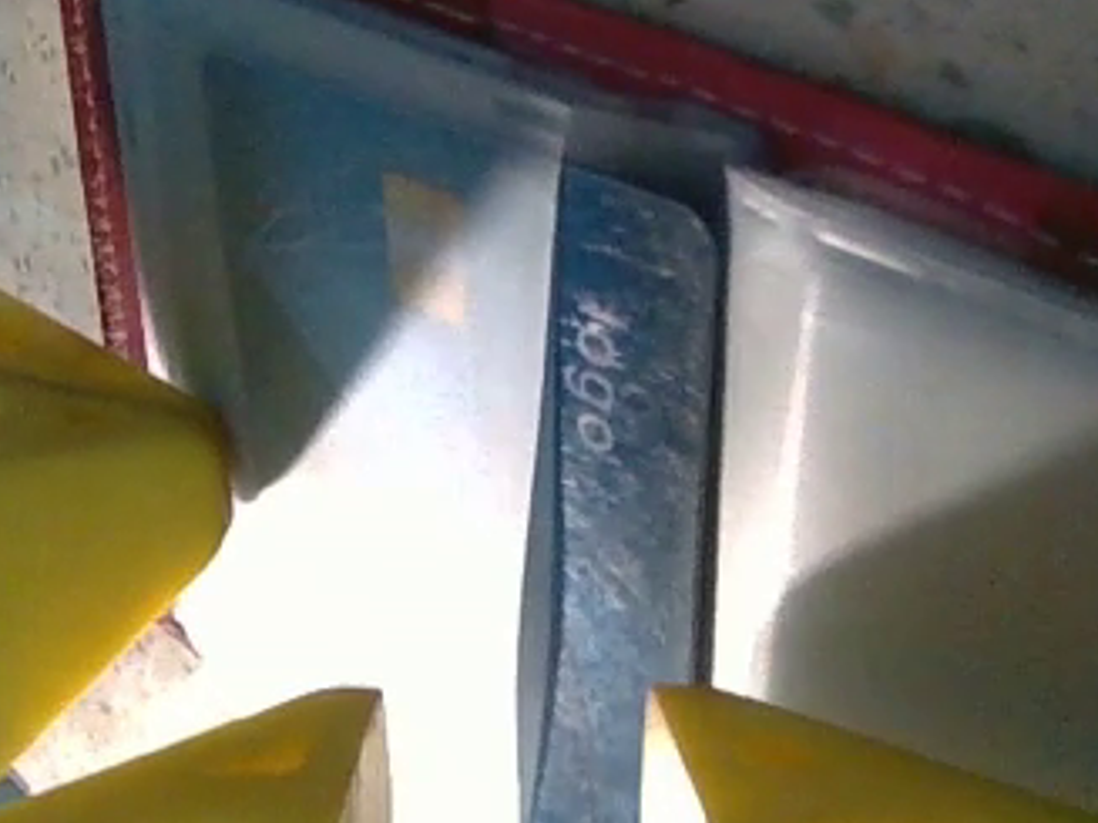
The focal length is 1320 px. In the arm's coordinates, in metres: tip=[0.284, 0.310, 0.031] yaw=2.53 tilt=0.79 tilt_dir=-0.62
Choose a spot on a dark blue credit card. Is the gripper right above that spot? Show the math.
Dark blue credit card: at (616, 549)
Going straight down, the gripper lands at: (659, 634)
Error right in the picture: about -0.005 m
Error up in the picture: about 0.006 m
Picture right, in the arm's axes = (cos(yaw), sin(yaw)) = (cos(2.53), sin(2.53)) = (-0.819, 0.574)
Picture up, in the arm's axes = (-sin(yaw), cos(yaw)) = (-0.574, -0.819)
Move = error right * picture right + error up * picture up = -0.005 * (-0.819, 0.574) + 0.006 * (-0.574, -0.819) = (0.001, -0.008) m
Goal = tip + move = (0.284, 0.310) + (0.001, -0.008) = (0.285, 0.302) m
Distance to move = sqrt(0.001^2 + (-0.008)^2) = 0.008 m
Lined up (within 0.02 m)? 0.008 < 0.02, so yes
